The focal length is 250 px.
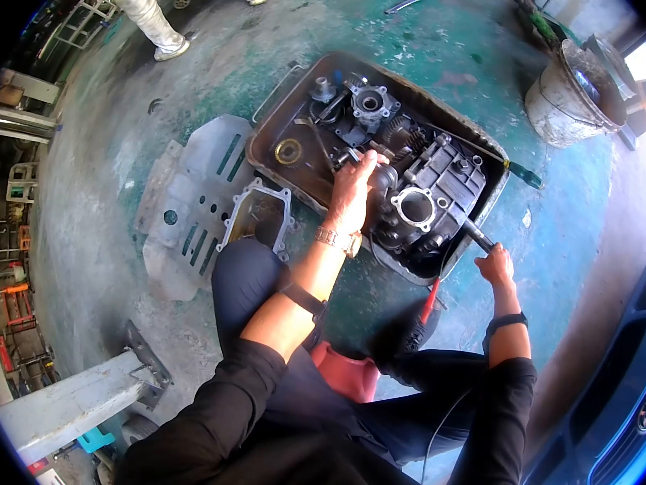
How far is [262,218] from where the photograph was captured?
2.320ft

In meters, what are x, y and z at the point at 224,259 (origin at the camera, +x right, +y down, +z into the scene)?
(-0.143, 0.024, 0.341)

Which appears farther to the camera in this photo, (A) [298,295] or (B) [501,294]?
(B) [501,294]

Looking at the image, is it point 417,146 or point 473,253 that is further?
point 473,253

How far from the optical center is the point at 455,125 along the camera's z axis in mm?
535

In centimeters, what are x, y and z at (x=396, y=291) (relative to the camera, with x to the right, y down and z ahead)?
(20.4, 13.8, 66.7)

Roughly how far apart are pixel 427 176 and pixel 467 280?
14.14 inches

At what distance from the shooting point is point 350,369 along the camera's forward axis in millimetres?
600

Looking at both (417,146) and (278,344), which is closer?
(278,344)

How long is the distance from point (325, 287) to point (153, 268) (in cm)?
76.9

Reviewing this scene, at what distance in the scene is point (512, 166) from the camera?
0.469 metres

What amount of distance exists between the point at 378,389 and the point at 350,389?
0.238m

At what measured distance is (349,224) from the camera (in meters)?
0.348

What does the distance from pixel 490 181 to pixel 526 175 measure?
0.370ft

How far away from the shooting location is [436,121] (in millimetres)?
574

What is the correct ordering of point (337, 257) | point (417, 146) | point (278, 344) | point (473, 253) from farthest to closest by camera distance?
point (473, 253) > point (417, 146) > point (337, 257) > point (278, 344)

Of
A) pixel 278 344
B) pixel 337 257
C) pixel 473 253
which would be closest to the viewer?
pixel 278 344

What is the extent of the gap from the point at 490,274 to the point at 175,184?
3.176 feet

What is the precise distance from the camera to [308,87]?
65.0 centimetres

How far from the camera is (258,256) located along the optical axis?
34.4cm

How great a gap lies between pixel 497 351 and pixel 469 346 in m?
0.417

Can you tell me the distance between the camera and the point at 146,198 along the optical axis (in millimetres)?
704

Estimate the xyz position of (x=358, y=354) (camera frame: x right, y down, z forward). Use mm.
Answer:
(105, 338, 688)
